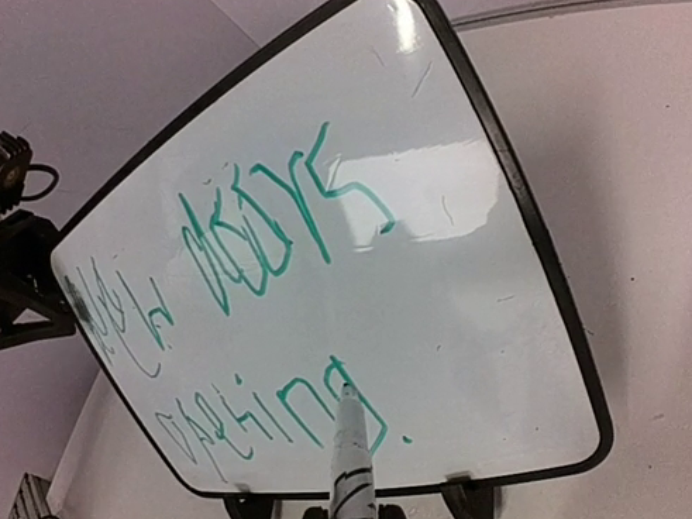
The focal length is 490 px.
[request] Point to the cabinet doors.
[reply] Not in frame
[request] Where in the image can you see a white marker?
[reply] (354, 483)
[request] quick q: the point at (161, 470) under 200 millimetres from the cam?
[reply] No
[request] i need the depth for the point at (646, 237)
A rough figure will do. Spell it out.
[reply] Two hundred thirty-five millimetres
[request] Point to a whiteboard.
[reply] (479, 320)
